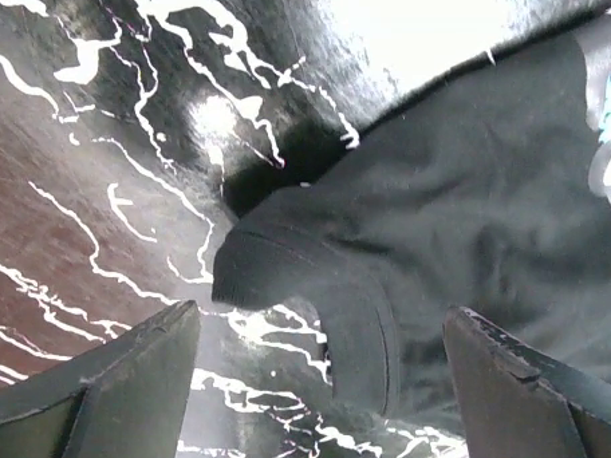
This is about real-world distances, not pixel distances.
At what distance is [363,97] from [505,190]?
0.06 meters

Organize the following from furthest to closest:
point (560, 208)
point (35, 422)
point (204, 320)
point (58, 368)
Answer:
1. point (204, 320)
2. point (560, 208)
3. point (58, 368)
4. point (35, 422)

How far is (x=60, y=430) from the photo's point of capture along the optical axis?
0.07m

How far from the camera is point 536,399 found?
0.09m

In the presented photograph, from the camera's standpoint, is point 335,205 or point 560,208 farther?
point 560,208

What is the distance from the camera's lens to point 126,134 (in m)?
0.17

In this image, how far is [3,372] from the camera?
9.00 inches

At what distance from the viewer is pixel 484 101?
0.578 ft

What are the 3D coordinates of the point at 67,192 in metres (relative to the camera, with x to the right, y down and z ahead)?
(-0.081, -0.012, 0.181)

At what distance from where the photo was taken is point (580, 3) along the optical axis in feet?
0.54

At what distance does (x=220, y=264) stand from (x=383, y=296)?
7.9 cm

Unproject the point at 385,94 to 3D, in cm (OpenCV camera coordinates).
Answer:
(2.7, -4.5, 17.5)

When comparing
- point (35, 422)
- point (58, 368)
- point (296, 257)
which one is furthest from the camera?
point (296, 257)

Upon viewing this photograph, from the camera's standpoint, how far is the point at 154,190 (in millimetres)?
185

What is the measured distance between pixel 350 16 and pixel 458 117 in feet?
0.16

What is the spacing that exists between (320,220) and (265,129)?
0.04m

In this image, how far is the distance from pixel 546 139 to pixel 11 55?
0.17 m

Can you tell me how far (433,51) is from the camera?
0.17 m

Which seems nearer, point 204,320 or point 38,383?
point 38,383

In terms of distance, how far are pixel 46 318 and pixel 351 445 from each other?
0.19 metres

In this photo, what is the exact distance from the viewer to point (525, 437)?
0.09m

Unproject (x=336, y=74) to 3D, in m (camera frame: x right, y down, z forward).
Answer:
(0.010, -0.050, 0.169)

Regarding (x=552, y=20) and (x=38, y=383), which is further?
(x=552, y=20)
